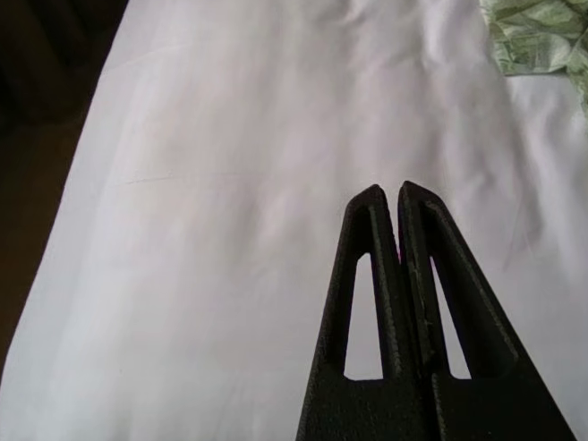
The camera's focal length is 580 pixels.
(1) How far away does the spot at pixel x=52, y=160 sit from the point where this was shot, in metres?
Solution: 1.382 m
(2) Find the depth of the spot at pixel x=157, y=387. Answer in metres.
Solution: 0.299 m
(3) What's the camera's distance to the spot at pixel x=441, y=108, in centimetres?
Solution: 44.2 cm
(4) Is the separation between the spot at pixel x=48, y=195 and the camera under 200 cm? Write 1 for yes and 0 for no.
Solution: 1
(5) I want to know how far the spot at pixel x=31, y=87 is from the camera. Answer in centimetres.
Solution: 146.4 cm
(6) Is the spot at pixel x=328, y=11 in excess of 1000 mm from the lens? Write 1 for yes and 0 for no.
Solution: 0
